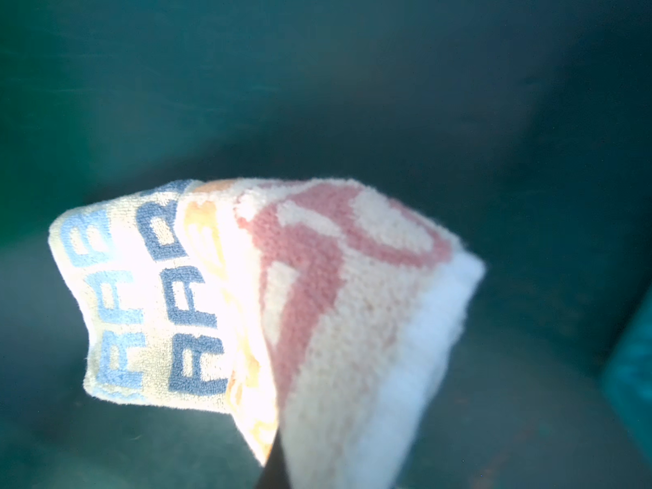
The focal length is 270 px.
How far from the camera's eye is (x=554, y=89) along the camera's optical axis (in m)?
0.140

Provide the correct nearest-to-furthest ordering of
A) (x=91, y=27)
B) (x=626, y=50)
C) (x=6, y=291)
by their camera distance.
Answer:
(x=626, y=50) < (x=91, y=27) < (x=6, y=291)

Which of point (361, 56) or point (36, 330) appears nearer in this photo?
point (361, 56)

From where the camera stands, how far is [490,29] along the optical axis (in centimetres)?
13.9

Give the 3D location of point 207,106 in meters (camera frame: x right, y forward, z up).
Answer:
(-0.075, 0.163, 0.082)

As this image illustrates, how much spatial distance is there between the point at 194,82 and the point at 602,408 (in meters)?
0.289

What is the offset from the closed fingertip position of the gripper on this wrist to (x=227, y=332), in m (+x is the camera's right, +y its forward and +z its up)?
(-0.047, 0.056, -0.001)

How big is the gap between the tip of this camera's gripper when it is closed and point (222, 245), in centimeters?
5.7

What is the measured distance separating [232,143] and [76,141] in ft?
0.398

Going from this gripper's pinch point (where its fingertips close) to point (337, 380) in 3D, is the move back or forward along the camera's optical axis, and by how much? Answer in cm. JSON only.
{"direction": "back", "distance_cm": 3.5}

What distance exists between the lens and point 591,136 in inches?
5.56

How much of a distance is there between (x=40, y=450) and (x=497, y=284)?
0.382 m

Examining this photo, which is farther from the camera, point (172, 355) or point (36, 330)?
point (36, 330)

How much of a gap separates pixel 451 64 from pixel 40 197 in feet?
0.958

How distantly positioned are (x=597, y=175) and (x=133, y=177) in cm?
26.9

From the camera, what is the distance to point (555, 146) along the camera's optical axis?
14.4 centimetres

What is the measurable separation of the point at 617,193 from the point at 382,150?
11.4 cm

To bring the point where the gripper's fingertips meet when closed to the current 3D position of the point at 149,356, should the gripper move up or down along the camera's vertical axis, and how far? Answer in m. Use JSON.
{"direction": "down", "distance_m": 0.022}

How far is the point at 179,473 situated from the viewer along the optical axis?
21.2 cm

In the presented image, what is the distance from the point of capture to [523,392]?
0.166 meters

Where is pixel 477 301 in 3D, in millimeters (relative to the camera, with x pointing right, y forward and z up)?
(83, 161, -29)

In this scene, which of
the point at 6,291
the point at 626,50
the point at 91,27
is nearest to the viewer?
the point at 626,50

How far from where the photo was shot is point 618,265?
0.149 metres

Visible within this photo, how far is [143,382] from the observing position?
6.72 inches

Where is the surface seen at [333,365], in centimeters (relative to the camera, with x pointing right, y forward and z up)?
(0.1, 6.3, -2.5)

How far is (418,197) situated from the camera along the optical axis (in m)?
0.156
